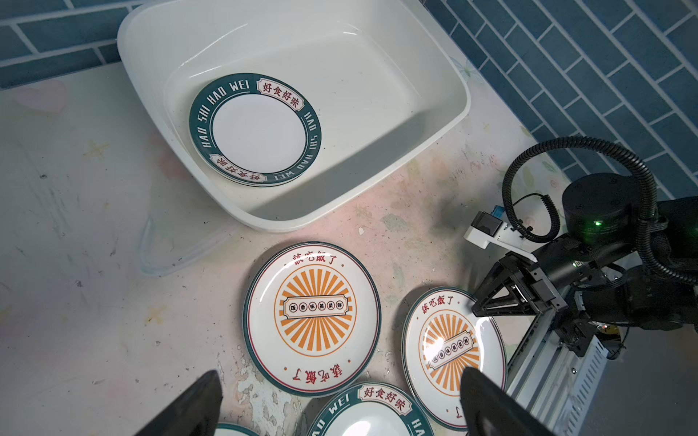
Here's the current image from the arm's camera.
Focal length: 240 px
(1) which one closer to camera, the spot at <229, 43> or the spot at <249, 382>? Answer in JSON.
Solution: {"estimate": "spot at <249, 382>"}
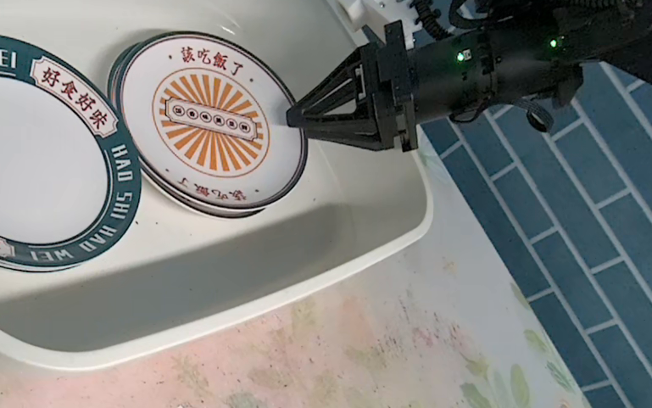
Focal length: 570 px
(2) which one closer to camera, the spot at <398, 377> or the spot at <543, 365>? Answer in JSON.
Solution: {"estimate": "spot at <398, 377>"}
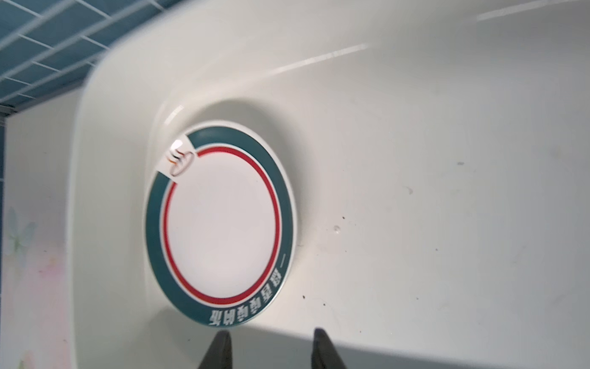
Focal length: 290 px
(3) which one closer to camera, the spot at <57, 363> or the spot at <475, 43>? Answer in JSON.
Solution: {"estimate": "spot at <475, 43>"}
